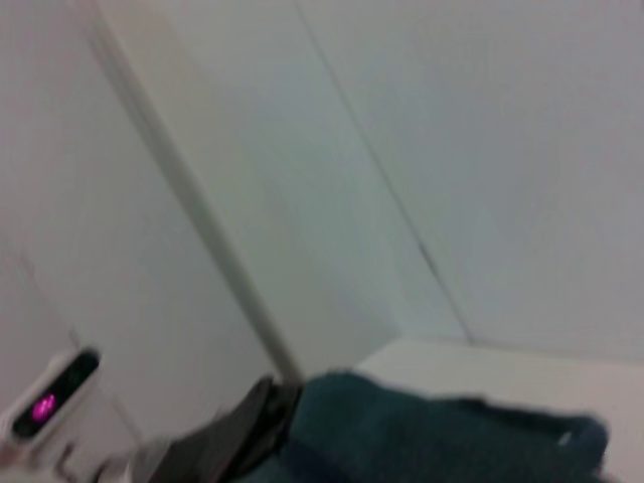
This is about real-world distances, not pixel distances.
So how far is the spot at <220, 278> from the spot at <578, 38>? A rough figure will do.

About 1088mm.

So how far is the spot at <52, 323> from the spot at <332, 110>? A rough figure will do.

About 903mm.

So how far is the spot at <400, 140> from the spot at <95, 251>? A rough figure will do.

About 904mm.

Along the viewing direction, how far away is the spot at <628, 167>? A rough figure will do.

About 483mm.

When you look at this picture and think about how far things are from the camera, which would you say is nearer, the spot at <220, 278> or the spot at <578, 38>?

The spot at <578, 38>.

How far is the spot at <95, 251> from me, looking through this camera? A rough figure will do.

About 1355mm.

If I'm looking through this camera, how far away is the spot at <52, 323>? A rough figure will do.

About 1343mm.

